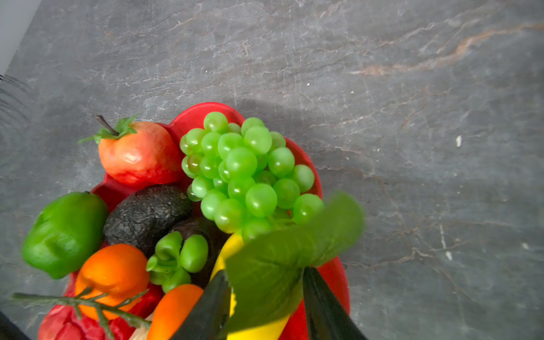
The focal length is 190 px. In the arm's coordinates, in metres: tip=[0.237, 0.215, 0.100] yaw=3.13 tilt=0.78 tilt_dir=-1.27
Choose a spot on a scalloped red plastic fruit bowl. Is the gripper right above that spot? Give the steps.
Scalloped red plastic fruit bowl: pixel (112, 190)
Going straight down, the gripper lands at: (291, 252)
Offset right in the picture ≈ -0.176 m
Offset up in the picture ≈ 0.056 m
Picture right, in the arm's axes = (cos(yaw), sin(yaw)) = (cos(3.13), sin(3.13)) = (-1.000, 0.012)
Picture up, in the arm's axes = (-sin(yaw), cos(yaw)) = (-0.012, -1.000)
Move = offset right * picture right + offset up * picture up = -0.176 * (-1.000, 0.012) + 0.056 * (-0.012, -1.000) = (0.175, -0.058) m
New position = tip + move = (0.237, 0.215) + (0.175, -0.058) = (0.412, 0.157) m
Length of the move = sqrt(0.175^2 + (-0.058)^2) = 0.184 m
Lined up (within 0.02 m)? 0.184 >= 0.02, so no
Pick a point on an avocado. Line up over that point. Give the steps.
Avocado: pixel (144, 217)
Going straight down, the gripper lands at: (291, 252)
Offset right in the picture ≈ -0.117 m
Offset up in the picture ≈ 0.029 m
Picture right, in the arm's axes = (cos(yaw), sin(yaw)) = (cos(3.13), sin(3.13)) = (-1.000, 0.012)
Picture up, in the arm's axes = (-sin(yaw), cos(yaw)) = (-0.012, -1.000)
Move = offset right * picture right + offset up * picture up = -0.117 * (-1.000, 0.012) + 0.029 * (-0.012, -1.000) = (0.117, -0.030) m
New position = tip + move = (0.237, 0.215) + (0.117, -0.030) = (0.354, 0.185) m
Length of the move = sqrt(0.117^2 + (-0.030)^2) = 0.121 m
Already lined up (within 0.02 m)? 0.121 >= 0.02, so no
